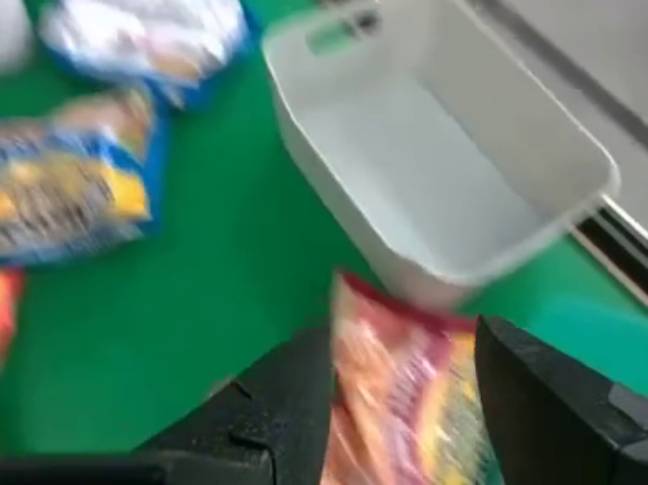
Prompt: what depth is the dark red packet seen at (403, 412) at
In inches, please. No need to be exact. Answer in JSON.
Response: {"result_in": 10}

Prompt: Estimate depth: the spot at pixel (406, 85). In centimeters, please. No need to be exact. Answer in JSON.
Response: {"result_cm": 42}

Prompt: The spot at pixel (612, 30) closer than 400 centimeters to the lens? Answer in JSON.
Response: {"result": true}

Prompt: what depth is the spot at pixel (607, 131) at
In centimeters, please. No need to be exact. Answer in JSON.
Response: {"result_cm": 152}

